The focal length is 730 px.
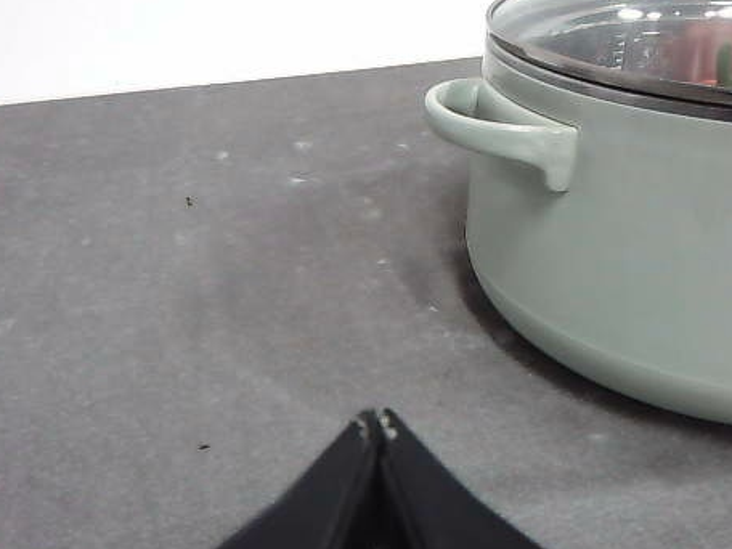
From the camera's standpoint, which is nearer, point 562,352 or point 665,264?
point 665,264

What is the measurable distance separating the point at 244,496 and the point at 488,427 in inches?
4.03

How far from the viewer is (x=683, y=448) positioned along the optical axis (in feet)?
0.938

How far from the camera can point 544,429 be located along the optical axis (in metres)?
0.299

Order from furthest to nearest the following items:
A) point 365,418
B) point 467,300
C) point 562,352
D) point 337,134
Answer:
point 337,134, point 467,300, point 562,352, point 365,418

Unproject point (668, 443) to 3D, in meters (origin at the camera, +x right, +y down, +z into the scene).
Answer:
(0.121, 0.068, 0.289)

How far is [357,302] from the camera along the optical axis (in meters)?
0.386

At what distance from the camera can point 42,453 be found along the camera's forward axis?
299 mm

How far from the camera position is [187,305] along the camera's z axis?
38.8cm

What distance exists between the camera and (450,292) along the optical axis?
39.1 centimetres

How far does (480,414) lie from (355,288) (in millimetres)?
118

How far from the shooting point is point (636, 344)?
0.892ft

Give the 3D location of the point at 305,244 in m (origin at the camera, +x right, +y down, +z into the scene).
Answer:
(-0.037, -0.018, 0.443)

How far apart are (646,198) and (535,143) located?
0.043 metres

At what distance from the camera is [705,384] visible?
26.5cm

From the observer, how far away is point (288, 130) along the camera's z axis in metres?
0.615

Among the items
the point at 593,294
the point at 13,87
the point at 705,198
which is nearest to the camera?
the point at 705,198

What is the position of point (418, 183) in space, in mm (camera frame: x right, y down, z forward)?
(37, -64, 516)

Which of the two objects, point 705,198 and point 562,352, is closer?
point 705,198

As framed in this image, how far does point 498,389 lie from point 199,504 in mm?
135

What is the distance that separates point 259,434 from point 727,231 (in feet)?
0.632

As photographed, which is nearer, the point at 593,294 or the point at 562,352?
the point at 593,294

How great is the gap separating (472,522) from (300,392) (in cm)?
24.2
